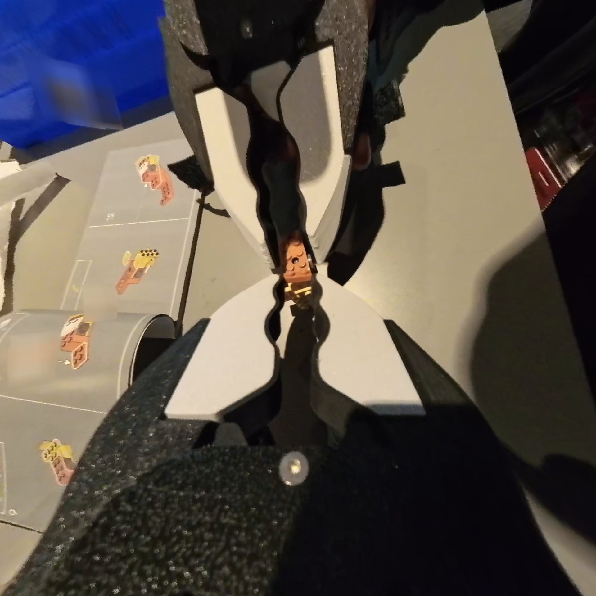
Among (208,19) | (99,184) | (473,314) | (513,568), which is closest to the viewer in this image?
(513,568)

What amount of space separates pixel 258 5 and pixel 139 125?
24.8 cm

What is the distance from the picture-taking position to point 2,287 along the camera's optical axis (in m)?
0.25

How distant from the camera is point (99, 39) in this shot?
0.735 ft

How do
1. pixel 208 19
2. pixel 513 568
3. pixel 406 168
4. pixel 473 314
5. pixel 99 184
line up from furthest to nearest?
pixel 99 184, pixel 406 168, pixel 473 314, pixel 208 19, pixel 513 568

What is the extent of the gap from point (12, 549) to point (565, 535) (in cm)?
34.0

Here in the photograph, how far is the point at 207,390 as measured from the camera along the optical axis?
6.8 cm

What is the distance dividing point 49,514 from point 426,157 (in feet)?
1.21

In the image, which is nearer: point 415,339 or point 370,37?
point 415,339

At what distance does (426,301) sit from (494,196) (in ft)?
0.28

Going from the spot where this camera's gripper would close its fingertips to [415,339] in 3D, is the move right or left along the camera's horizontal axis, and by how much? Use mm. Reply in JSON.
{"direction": "right", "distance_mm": 73}

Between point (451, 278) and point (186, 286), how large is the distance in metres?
0.19

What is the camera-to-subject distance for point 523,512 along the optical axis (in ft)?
0.15

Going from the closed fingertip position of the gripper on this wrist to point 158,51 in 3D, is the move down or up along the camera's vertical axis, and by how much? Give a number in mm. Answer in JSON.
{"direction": "up", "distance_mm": 225}

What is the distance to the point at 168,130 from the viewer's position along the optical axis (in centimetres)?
26.3

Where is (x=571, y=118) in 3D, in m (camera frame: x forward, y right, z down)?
(0.173, 0.189, -0.124)

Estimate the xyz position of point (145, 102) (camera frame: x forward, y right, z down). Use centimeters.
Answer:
(28.5, -17.4, -22.3)

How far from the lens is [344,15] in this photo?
0.324 ft

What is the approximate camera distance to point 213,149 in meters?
0.13

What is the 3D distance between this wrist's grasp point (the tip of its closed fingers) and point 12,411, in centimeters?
21.2

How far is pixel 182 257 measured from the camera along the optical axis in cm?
20.8

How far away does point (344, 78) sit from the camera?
0.11 meters

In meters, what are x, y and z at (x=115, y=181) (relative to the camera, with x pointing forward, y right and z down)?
(0.255, -0.186, -0.119)

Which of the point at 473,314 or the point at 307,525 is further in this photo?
the point at 473,314

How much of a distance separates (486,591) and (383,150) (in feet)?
0.74

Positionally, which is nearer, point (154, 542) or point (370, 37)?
point (154, 542)

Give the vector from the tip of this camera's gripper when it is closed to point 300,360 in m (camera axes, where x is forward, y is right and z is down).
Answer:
(0.024, 0.003, 0.052)
